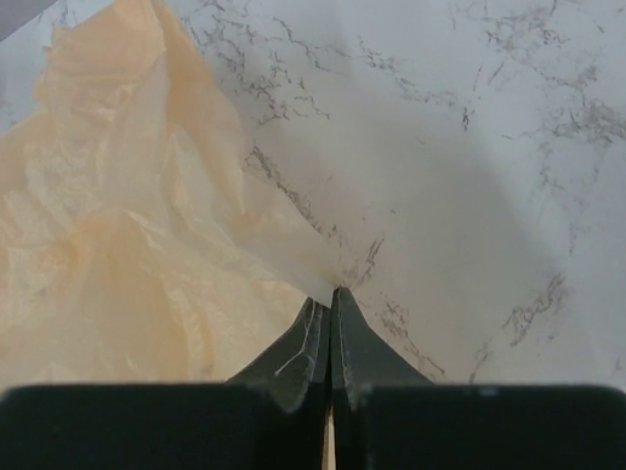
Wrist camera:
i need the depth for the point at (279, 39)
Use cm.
33.0 cm
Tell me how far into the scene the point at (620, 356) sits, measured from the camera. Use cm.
19.8 cm
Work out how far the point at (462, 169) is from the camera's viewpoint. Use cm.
24.9 cm
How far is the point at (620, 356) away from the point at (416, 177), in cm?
12.9 cm
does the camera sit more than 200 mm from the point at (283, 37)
yes
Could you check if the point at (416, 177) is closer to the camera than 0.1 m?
no
